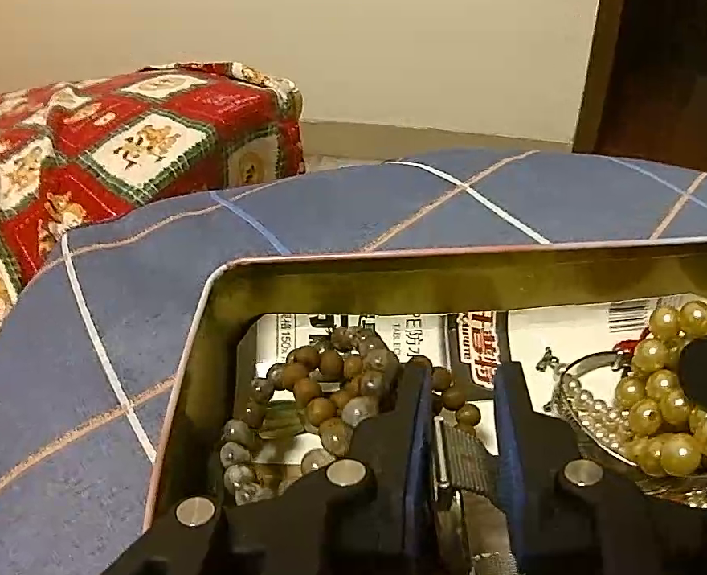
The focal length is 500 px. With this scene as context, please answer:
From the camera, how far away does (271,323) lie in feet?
0.59

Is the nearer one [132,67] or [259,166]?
[259,166]

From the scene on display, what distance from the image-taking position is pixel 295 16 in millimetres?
1161

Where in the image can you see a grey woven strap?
(466, 467)

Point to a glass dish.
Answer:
(684,488)

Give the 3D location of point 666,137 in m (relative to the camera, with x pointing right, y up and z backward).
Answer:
(1.124, 0.546, -1.478)

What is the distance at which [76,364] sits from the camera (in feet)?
0.58

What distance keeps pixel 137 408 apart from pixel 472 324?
129 mm

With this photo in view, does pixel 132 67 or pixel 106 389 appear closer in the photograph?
pixel 106 389

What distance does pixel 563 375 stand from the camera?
161 mm

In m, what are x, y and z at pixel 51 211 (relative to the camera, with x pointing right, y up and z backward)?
(-0.196, 0.043, -0.271)

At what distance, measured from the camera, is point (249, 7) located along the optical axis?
3.823 feet

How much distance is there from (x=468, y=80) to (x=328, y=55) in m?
0.38

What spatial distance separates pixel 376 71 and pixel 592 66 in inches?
22.68

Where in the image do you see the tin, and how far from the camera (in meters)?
(614, 260), 0.154 meters

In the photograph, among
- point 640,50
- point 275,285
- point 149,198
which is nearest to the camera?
point 275,285

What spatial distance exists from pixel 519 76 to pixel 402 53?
313 mm

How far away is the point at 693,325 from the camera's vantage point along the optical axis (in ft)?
0.39

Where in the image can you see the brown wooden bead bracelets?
(325,386)

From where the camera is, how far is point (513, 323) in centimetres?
17.5

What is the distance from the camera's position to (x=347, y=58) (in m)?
1.22
